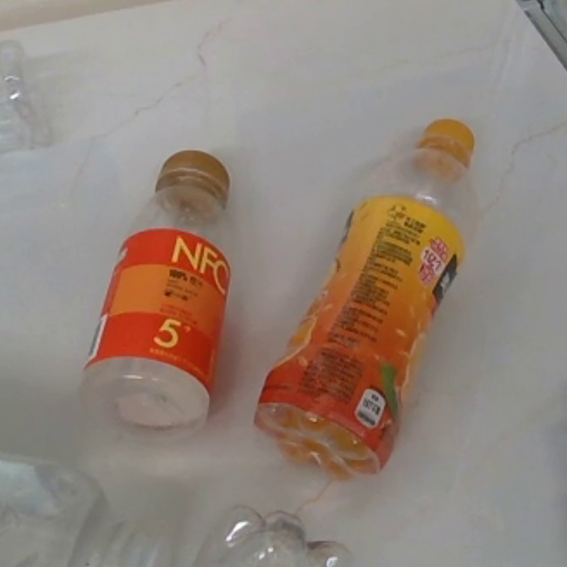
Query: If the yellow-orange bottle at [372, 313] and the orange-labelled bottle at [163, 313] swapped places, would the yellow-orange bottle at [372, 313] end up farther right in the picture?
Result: No
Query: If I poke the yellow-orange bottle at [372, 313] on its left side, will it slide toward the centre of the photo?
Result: No
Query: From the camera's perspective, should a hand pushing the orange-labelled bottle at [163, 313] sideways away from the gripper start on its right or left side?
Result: Right
